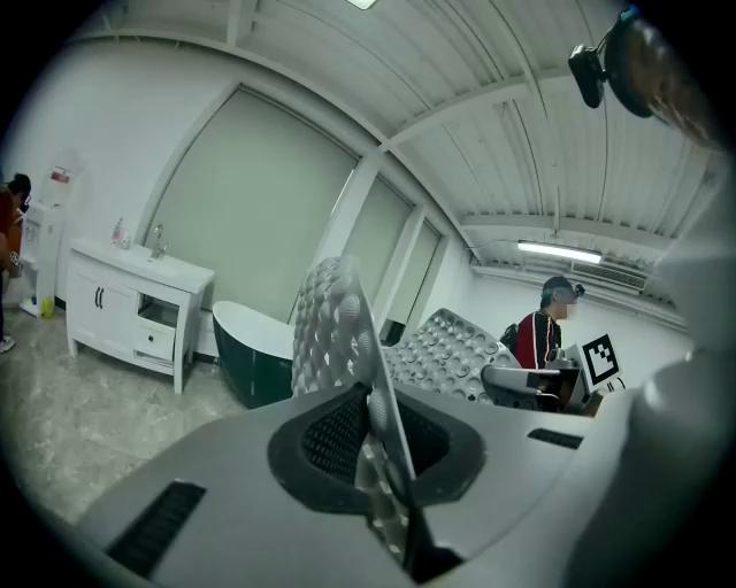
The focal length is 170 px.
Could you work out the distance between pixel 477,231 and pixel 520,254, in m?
I get 1.043 m.
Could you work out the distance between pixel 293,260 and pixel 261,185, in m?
I get 0.777 m.
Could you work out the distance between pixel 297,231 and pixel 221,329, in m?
I get 1.157 m.
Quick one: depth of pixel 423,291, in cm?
Estimated at 289.2 cm.
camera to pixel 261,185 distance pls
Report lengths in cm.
128.3 cm, roughly.
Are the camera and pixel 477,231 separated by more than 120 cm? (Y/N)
Y
